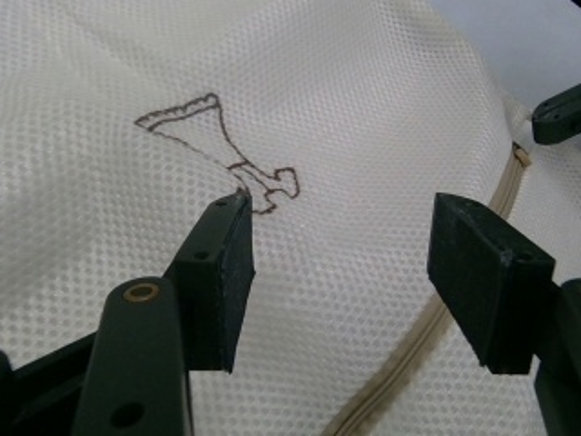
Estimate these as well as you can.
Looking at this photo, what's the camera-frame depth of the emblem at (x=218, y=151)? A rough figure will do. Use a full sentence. The camera sees the emblem at (x=218, y=151) at a depth of 20 cm.
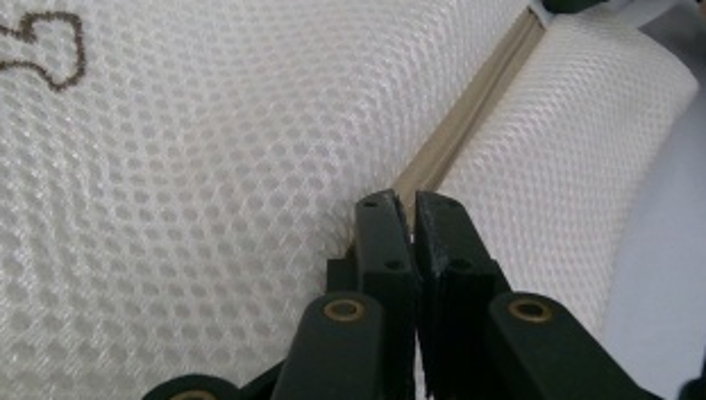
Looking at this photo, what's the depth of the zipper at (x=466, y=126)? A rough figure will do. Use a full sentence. The camera sees the zipper at (x=466, y=126) at a depth of 17 cm.
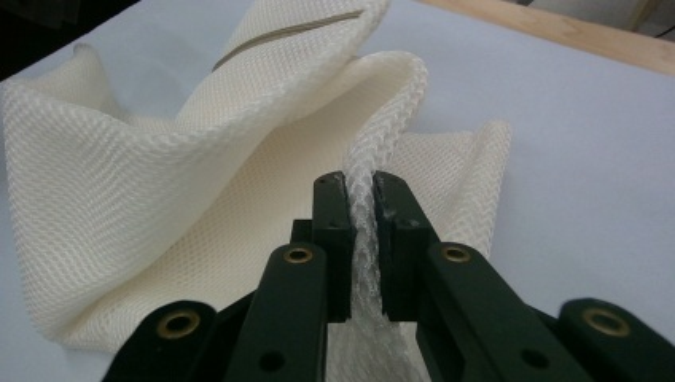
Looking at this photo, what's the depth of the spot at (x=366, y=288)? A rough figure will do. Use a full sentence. The camera sees the spot at (x=366, y=288) at a depth of 9 cm.
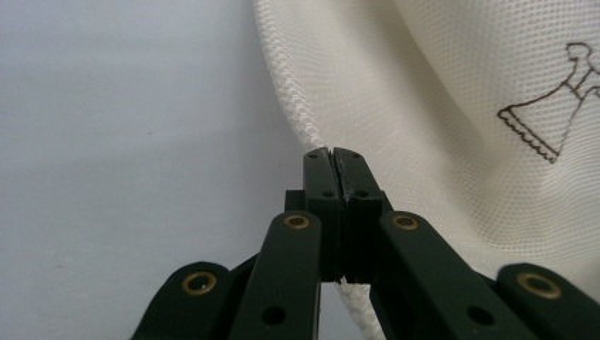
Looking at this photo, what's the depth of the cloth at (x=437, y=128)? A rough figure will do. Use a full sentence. The camera sees the cloth at (x=437, y=128) at a depth of 20 cm.
